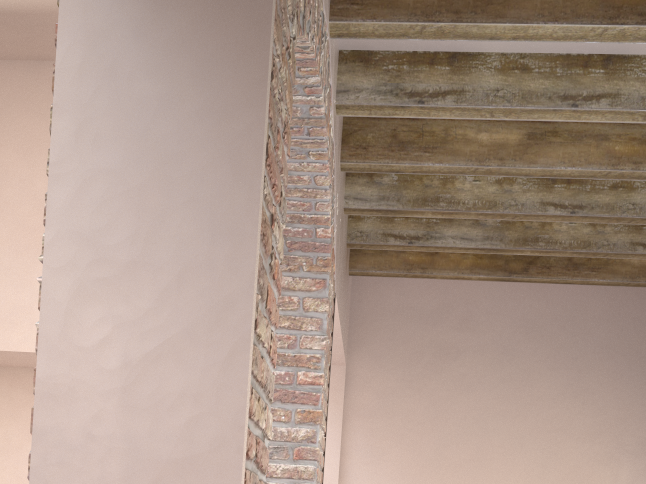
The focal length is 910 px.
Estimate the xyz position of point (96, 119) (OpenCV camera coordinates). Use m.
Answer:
(-0.41, -0.21, 1.75)

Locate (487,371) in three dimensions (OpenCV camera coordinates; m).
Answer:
(1.10, 0.83, 6.12)

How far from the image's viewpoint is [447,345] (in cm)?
619

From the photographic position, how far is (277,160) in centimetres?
201

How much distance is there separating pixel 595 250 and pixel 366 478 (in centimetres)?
204

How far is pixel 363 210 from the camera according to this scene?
471 cm

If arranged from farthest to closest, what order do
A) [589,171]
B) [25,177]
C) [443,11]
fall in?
[25,177] > [589,171] > [443,11]

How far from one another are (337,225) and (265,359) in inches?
91.6

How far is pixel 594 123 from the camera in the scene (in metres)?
4.16

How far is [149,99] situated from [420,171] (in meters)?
2.56

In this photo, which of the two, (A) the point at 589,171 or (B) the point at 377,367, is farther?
(B) the point at 377,367

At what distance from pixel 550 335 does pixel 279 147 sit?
4546mm

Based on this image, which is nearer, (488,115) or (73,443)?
(73,443)

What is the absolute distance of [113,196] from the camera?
1.71 meters

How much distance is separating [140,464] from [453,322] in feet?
15.8

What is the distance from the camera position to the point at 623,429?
19.5ft

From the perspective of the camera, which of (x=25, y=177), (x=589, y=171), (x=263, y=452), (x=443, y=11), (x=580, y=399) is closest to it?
(x=263, y=452)

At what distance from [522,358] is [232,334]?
478 cm

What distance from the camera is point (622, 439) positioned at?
594 cm

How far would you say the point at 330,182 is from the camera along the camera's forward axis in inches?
145

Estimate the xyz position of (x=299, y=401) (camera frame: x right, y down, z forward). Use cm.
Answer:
(-9, 64, 380)

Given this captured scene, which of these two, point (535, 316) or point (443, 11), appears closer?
point (443, 11)

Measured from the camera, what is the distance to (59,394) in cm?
161
